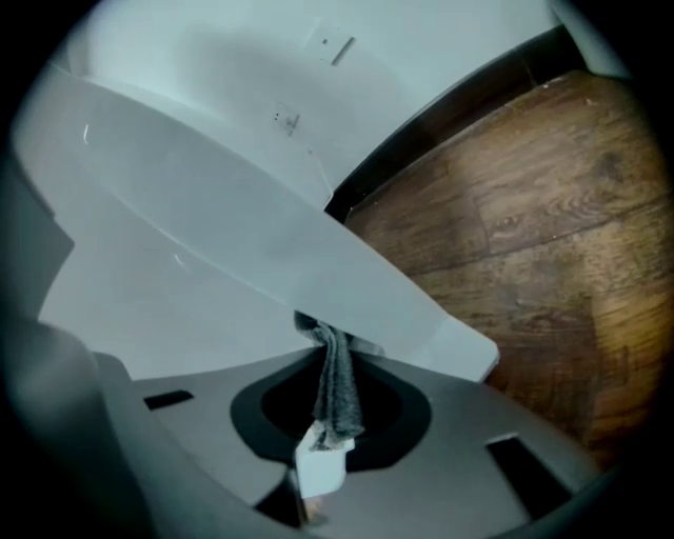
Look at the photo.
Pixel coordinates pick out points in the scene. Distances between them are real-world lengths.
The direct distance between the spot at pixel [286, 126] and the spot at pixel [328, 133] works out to 13.2 centimetres.
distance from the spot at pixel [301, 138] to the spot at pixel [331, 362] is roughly 57.4 centimetres
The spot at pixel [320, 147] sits 43.1 centimetres from the camera.
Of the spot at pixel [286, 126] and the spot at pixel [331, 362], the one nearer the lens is the spot at pixel [331, 362].
